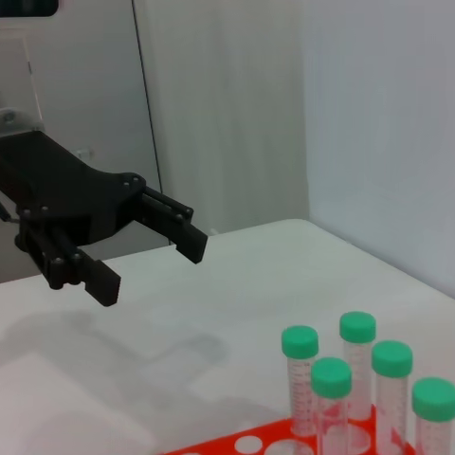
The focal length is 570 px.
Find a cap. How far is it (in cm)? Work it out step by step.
Location: (434, 393)
Endpoints: (436, 377), (436, 421)
Size in the image = 421 - 377 = 44 px
Physical size ≈ 2.1 cm
Depth = focal length * physical size / size in the image = 570 * 2.1 / 44 = 27.2 cm
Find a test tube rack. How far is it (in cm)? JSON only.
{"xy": [278, 431], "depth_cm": 36.5}
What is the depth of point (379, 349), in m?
0.313
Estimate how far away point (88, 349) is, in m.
0.598
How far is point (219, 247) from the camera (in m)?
0.833
